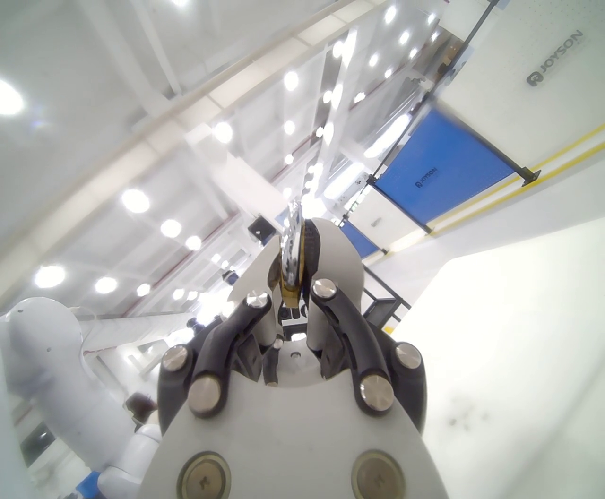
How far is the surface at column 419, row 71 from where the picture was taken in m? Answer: 4.76 m
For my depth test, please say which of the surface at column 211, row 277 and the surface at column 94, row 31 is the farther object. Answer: the surface at column 211, row 277
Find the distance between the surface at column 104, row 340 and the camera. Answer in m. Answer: 3.92 m
